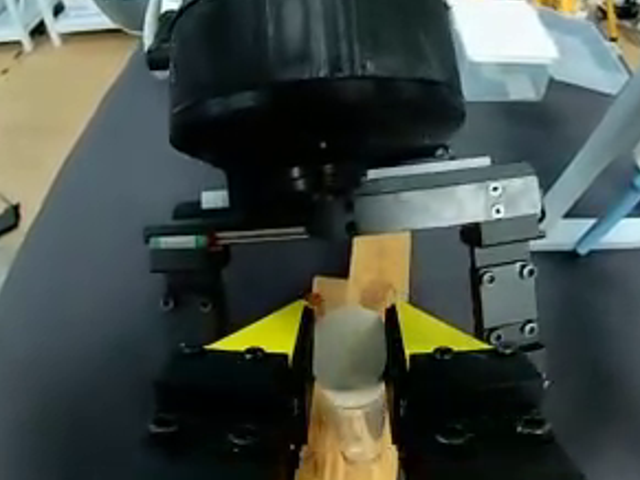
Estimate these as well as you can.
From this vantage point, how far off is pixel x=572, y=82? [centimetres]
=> 43.9
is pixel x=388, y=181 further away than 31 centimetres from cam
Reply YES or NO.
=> NO.
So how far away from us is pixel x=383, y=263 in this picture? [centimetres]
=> 27.7
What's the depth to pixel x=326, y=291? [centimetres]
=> 34.9
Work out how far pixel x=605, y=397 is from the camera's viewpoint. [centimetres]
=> 28.6
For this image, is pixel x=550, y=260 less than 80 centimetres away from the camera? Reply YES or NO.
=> YES.
